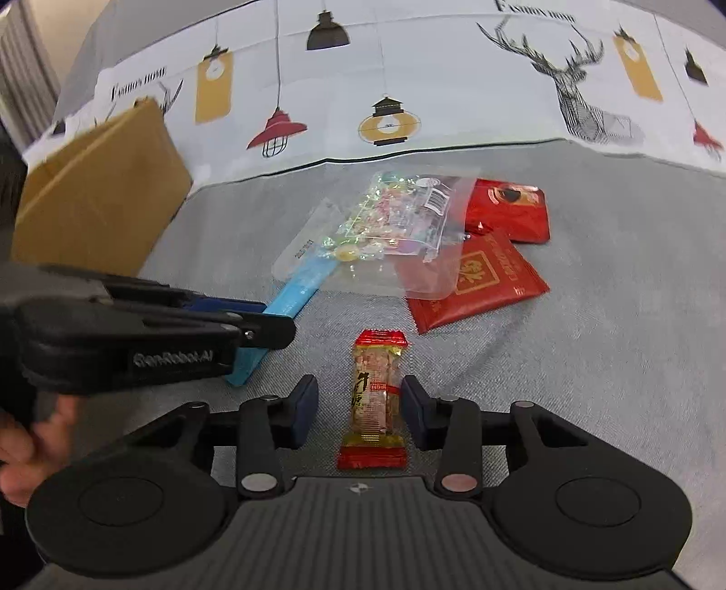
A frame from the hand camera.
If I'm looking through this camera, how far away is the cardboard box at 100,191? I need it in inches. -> 8.5 inches.
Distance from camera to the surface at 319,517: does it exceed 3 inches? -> No.
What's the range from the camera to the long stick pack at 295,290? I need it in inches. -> 8.3 inches.
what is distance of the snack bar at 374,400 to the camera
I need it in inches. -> 5.3 inches.
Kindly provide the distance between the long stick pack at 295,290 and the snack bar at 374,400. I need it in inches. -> 4.0 inches.
